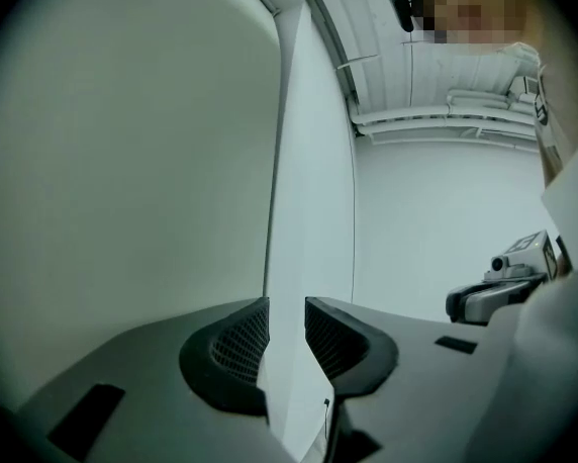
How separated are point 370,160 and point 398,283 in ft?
4.53

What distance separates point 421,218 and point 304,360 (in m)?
1.68

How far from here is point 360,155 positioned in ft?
5.29

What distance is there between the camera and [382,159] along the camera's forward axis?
4.889ft

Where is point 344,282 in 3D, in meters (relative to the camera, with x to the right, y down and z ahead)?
(0.241, 0.226, 0.638)

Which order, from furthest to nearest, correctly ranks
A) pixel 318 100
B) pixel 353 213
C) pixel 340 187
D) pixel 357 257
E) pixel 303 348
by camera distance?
pixel 357 257 → pixel 353 213 → pixel 340 187 → pixel 318 100 → pixel 303 348

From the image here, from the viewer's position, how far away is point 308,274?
0.28 meters

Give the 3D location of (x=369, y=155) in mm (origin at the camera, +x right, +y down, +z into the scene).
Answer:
(953, -897, 1564)

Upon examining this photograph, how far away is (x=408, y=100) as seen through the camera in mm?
1114

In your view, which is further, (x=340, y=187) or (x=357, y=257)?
(x=357, y=257)

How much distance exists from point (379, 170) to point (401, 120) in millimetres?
581

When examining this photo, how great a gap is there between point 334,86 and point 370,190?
3.657 ft

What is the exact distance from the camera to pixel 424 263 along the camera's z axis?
3.920 feet

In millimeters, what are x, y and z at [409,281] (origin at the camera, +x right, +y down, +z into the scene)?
(1178, 503, 1240)

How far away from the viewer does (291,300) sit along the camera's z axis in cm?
21.7

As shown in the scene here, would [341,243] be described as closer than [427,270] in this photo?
Yes

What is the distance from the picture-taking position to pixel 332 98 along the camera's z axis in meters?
0.57

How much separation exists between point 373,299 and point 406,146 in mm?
1755

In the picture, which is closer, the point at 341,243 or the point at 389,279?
the point at 341,243

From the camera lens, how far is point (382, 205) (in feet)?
4.76

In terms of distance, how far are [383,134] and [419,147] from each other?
45.6 cm

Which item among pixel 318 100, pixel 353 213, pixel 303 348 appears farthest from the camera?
pixel 353 213

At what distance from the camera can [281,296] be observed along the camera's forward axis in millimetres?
194
